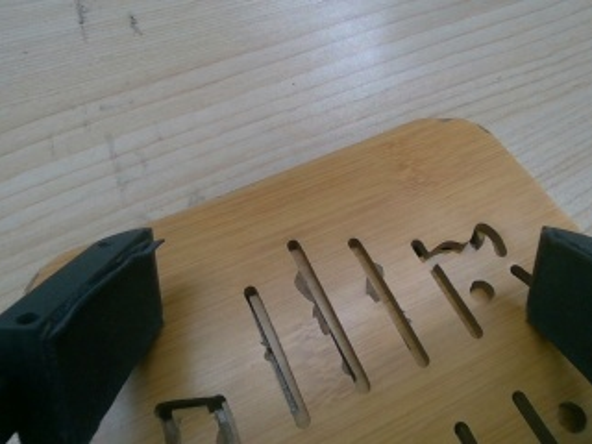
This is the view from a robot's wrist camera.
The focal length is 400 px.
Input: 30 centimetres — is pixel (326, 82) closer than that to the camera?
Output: Yes
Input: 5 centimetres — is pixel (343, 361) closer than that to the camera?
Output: No
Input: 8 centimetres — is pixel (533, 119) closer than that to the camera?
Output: No
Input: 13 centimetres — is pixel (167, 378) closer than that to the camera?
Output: Yes
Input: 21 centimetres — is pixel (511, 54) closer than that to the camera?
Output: Yes
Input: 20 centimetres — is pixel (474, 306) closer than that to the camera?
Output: Yes
